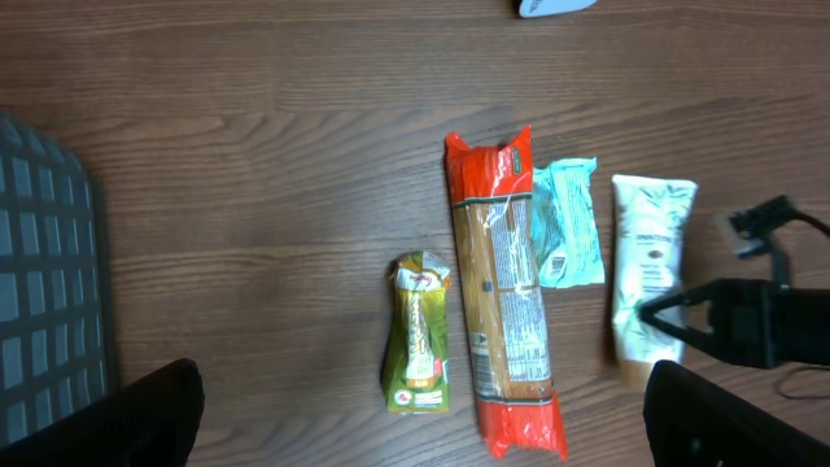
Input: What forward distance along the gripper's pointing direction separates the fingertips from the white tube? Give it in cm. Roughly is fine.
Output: 32 centimetres
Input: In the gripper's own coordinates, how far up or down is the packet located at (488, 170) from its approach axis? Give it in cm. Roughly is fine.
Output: 4 centimetres down
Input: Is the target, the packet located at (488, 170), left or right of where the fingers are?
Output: right
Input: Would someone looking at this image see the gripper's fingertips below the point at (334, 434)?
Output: no
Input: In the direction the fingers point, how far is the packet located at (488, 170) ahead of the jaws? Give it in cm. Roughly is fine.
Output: 29 centimetres
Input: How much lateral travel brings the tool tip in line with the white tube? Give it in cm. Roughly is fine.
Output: 24 centimetres to the right
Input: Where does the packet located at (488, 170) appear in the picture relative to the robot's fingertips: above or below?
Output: above
